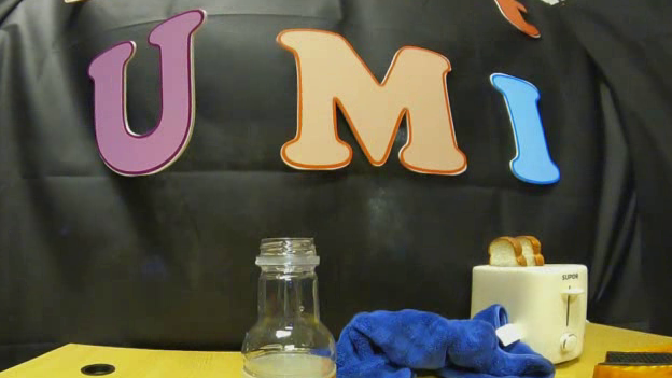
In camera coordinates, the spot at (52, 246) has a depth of 43.9 cm.
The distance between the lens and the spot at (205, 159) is 51.9 cm.
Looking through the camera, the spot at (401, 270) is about 54.9 cm away.
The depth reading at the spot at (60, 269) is 43.4 cm.
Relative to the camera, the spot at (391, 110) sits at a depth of 59.5 cm.
